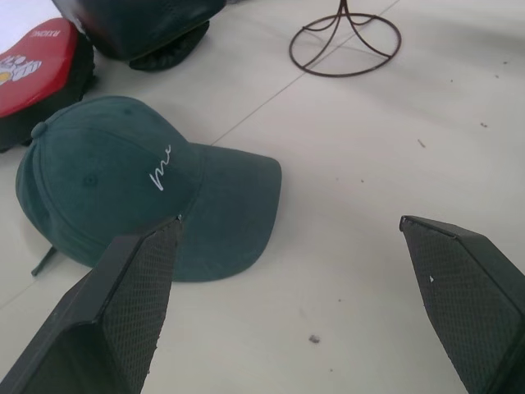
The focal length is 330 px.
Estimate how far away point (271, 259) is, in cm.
28.8
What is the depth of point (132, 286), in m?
0.07
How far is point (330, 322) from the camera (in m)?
0.25
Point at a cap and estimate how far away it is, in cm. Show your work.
Pixel: (107, 170)
Endpoints: (29, 146), (263, 248)
Span in the image = sqrt((263 - 29)^2 + (248 - 146)^2) = 255 px
Physical span: about 21.5 cm
Depth = focal length * physical span / span in the image = 330 * 21.5 / 255 = 27.8 cm
